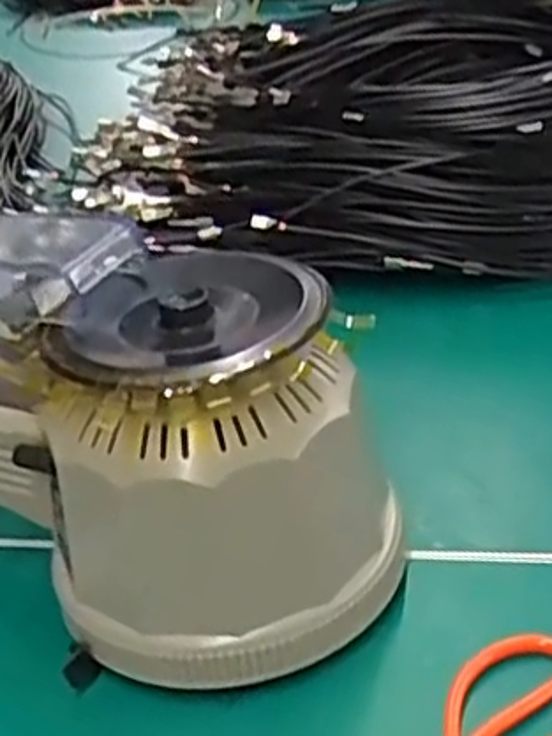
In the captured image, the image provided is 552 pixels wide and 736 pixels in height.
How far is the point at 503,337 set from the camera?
2.328ft

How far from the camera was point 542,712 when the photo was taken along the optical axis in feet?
1.28

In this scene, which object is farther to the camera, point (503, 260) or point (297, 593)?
point (503, 260)

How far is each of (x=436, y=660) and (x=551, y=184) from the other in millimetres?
411

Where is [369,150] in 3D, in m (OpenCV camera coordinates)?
(0.068, -0.155, 0.733)

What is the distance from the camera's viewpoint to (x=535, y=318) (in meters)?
0.71

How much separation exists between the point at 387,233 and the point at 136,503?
1.287 ft

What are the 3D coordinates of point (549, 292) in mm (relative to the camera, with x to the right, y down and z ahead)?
(194, -54, 707)

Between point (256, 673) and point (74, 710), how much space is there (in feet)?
0.26

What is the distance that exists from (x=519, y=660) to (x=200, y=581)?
139 mm

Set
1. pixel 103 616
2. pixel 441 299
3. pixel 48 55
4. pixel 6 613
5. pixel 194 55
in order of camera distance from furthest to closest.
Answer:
pixel 48 55 > pixel 194 55 > pixel 441 299 > pixel 6 613 > pixel 103 616

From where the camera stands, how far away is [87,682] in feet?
1.42

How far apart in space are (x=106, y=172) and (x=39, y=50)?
84.7 cm

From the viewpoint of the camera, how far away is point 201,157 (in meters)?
0.78

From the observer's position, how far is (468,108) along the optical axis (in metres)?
0.70

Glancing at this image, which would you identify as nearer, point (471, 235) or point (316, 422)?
point (316, 422)

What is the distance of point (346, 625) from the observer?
431 millimetres

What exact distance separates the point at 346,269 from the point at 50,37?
1051 millimetres

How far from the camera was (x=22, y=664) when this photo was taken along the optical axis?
0.45 meters

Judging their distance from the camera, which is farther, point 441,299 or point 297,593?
point 441,299

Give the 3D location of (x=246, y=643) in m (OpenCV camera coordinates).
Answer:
(-0.012, 0.113, 0.409)

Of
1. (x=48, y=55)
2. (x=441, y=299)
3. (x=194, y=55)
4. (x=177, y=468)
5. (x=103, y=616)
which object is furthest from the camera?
(x=48, y=55)

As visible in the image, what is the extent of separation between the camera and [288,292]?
42.4cm
